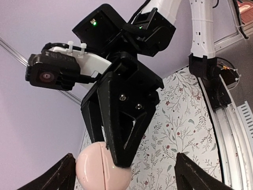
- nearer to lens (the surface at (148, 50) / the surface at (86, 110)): The surface at (86, 110)
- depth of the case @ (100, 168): 0.090m
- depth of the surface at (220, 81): 0.388m
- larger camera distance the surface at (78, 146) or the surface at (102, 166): The surface at (78, 146)
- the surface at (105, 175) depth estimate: 0.088m
